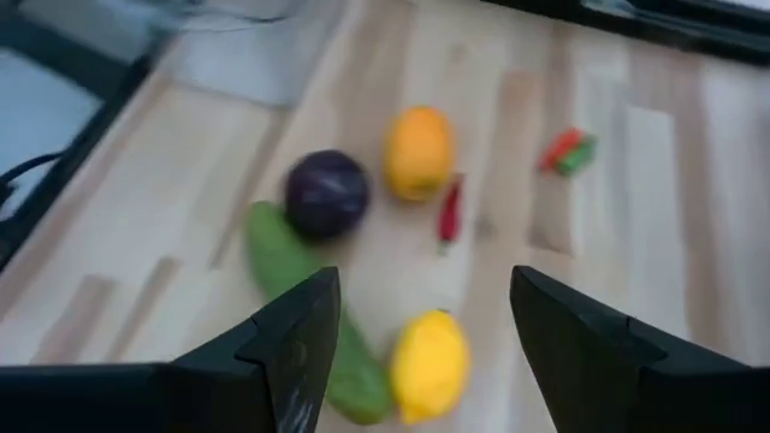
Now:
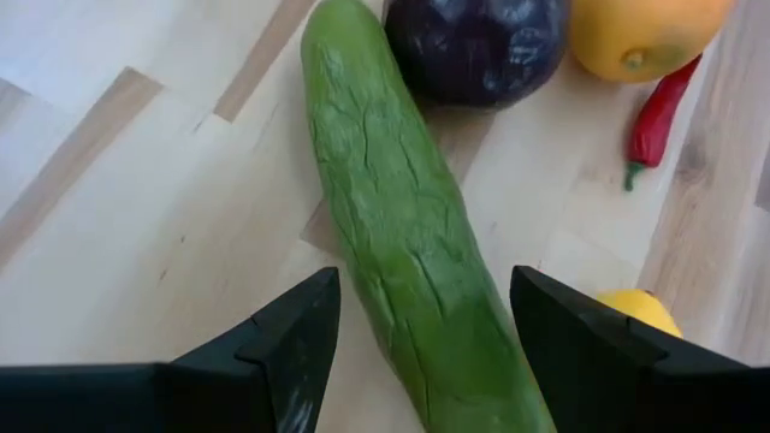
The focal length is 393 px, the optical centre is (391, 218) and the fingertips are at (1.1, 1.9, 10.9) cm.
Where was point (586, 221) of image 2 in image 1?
[421, 278]
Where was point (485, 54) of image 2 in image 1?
[331, 213]
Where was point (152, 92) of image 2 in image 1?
[177, 266]
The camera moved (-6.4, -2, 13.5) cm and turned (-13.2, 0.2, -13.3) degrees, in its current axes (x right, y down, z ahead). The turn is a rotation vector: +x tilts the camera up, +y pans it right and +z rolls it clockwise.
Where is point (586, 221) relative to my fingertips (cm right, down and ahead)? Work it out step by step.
Same point in image 1: (421, 278)
Lens distortion: small
Corrected for the turn = (421, 278) rotated by (13.2, -0.2, 13.3) degrees = (415, 193)
Disparity in x = 415 - 586 = -171 px
Pixels from centre = 415 - 391 = 24 px
Depth = (focal length · move right - pixels from centre · move ahead) / disparity = (393 · (-6.4) - 24 · 13.5) / (-171) = (-2515.2 - 324) / (-171) = -2839.2 / (-171) = 16.6 cm
Right of the camera = (x - centre x) · depth / focal length = (586 - 391) · 16.6 / 393 = 8.2 cm
Down from the camera = (y - centre y) · depth / focal length = (221 - 218) · 16.6 / 393 = 0.1 cm
Offset = (right, down, depth) - fingertips = (8.2, 0.1, 16.6) - (1.1, 1.9, 10.9) = (7.1, -1.8, 5.7) cm
Would closing now pinch that exact spot? no
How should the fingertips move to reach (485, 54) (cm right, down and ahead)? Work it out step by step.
Same point in image 1: (331, 213)
Lens distortion: small
Corrected for the turn = (331, 213) rotated by (13.2, -0.2, 13.3) degrees = (341, 107)
Disparity in x = 341 - 485 = -144 px
Pixels from centre = 341 - 391 = -50 px
Depth = (focal length · move right - pixels from centre · move ahead) / disparity = (393 · (-6.4) - (-50) · 13.5) / (-144) = (-2515.2 - (-675)) / (-144) = -1840.2 / (-144) = 12.8 cm
Right of the camera = (x - centre x) · depth / focal length = (485 - 391) · 12.8 / 393 = 3.1 cm
Down from the camera = (y - centre y) · depth / focal length = (54 - 218) · 12.8 / 393 = -5.3 cm
Offset = (right, down, depth) - fingertips = (3.1, -5.3, 12.8) - (1.1, 1.9, 10.9) = (2.0, -7.2, 1.9) cm
Would closing now pinch that exact spot? no
